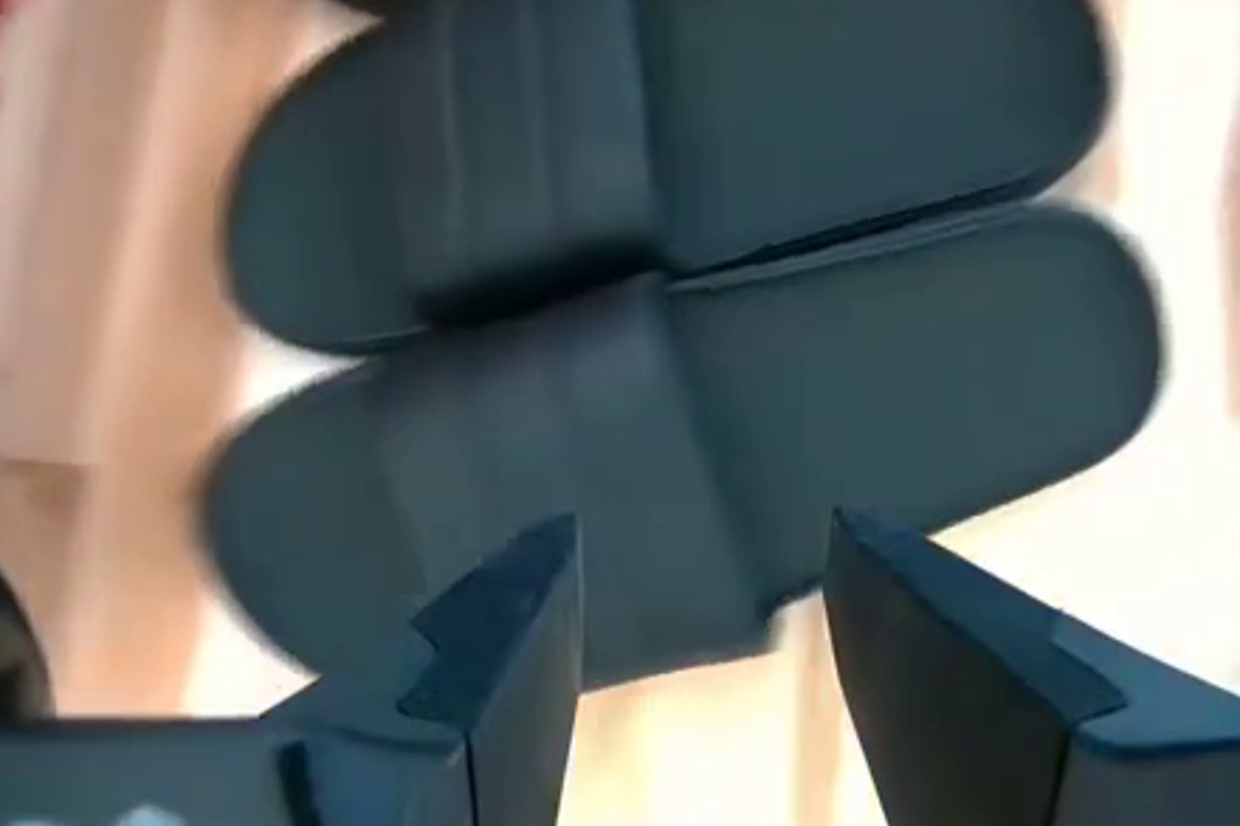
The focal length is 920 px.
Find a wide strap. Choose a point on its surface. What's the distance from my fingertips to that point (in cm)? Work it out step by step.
Where the fingertips would meet: pixel (710, 549), depth ≈ 11.0 cm
Wide strap: pixel (536, 424), depth ≈ 20.6 cm
Forward = object depth - fingertip depth = 20.6 - 11.0 = 9.6 cm
Right of the fingertips ≈ -3.0 cm
Down from the fingertips ≈ -1.1 cm
Total distance = √(forward² + right² + down²) = √(9.6² + (-3.0)² + (-1.1)²) = 10.1 cm
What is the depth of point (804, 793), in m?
0.262
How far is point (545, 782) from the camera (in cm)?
8.1
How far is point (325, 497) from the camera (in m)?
0.231
